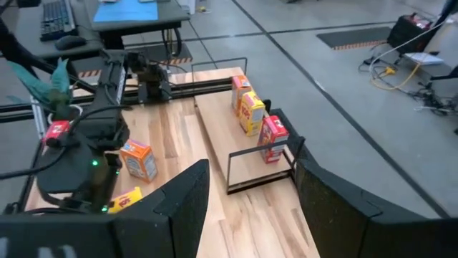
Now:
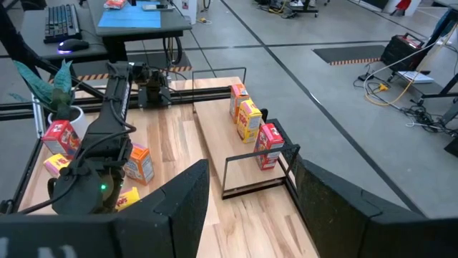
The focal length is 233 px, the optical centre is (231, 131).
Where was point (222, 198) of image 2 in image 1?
[227, 193]
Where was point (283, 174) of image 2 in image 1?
[289, 167]
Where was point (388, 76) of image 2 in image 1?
[395, 59]
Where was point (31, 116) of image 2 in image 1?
[31, 117]
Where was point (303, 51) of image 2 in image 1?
[306, 37]
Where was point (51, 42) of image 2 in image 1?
[48, 40]
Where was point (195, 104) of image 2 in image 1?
[196, 97]
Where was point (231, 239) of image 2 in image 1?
[237, 235]
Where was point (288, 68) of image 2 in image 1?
[290, 55]
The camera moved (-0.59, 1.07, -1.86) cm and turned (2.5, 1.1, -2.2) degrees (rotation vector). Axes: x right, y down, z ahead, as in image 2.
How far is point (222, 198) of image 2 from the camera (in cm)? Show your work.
Same point in image 1: (227, 193)
Lens distortion: small
Corrected for the turn = (227, 193) rotated by (-2.5, -1.1, 2.2) degrees = (220, 204)
Shift in y = 204 - 198 = 6 px, too small to triangulate
Estimated depth ≈ 67.2 cm
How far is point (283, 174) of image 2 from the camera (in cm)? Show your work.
Same point in image 1: (289, 167)
Lens distortion: small
Corrected for the turn = (289, 167) rotated by (-2.5, -1.1, 2.2) degrees = (283, 179)
Shift in y = 179 - 174 = 5 px, too small to triangulate
Estimated depth ≈ 70.4 cm
